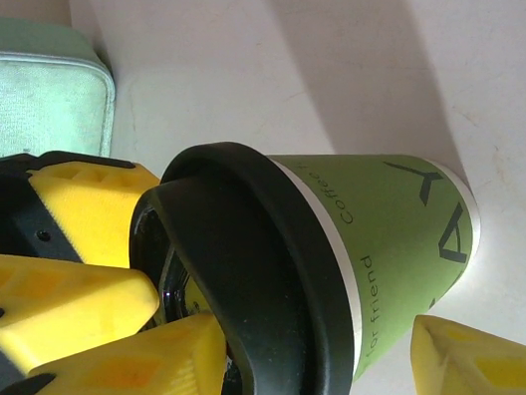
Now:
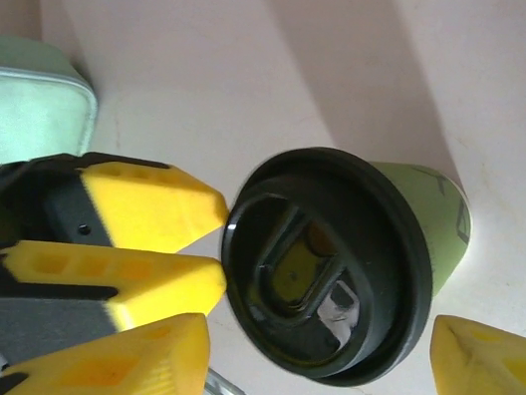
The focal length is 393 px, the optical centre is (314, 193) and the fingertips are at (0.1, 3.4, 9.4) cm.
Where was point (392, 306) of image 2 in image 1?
[293, 374]
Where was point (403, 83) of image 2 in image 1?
[399, 44]
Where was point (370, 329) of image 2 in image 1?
out of view
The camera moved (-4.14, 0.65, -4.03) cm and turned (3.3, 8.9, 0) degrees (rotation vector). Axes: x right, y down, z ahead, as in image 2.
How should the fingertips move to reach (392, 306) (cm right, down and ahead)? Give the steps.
In image 1: (293, 374)
Lens distortion: small
With the camera's turn undone = (293, 374) rotated by (-3.3, -8.9, 0) degrees = (229, 406)
Disparity in x = 229 − 392 = -163 px
Pixels from centre = 229 − 314 = -85 px
Depth = (focal length × move right − pixels from centre × move ahead) ÷ disparity = (393 × (-4.14) − (-85) × (-4.03)) ÷ (-163) = (-1627.02 − 342.55) ÷ (-163) = -1969.57 ÷ (-163) = 12.1 cm
Right of the camera = (x − centre x) × depth ÷ focal length = (392 − 314) × 12.1 ÷ 393 = 2.4 cm
Down from the camera = (y − centre y) × depth ÷ focal length = (306 − 193) × 12.1 ÷ 393 = 3.5 cm
From the fingertips = (right, down, depth) − fingertips = (2.4, 3.5, 12.1) − (0.1, 3.4, 9.4) = (2.3, 0.1, 2.7) cm
If I closed now, would that point be between the fingertips? no
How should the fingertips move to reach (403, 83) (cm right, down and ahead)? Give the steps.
In image 1: (399, 44)
Lens distortion: small
With the camera's turn undone = (399, 44) rotated by (-3.3, -8.9, 0) degrees = (336, 72)
Disparity in x = 336 − 403 = -67 px
Pixels from centre = 336 − 314 = 22 px
Depth = (focal length × move right − pixels from centre × move ahead) ÷ disparity = (393 × (-4.14) − 22 × (-4.03)) ÷ (-67) = (-1627.02 − (-88.66)) ÷ (-67) = -1538.36 ÷ (-67) = 23.0 cm
Right of the camera = (x − centre x) × depth ÷ focal length = (403 − 314) × 23.0 ÷ 393 = 5.2 cm
Down from the camera = (y − centre y) × depth ÷ focal length = (83 − 193) × 23.0 ÷ 393 = -6.4 cm
From the fingertips = (right, down, depth) − fingertips = (5.2, -6.4, 23.0) − (0.1, 3.4, 9.4) = (5.1, -9.8, 13.6) cm
If I closed now, would that point be between the fingertips? no
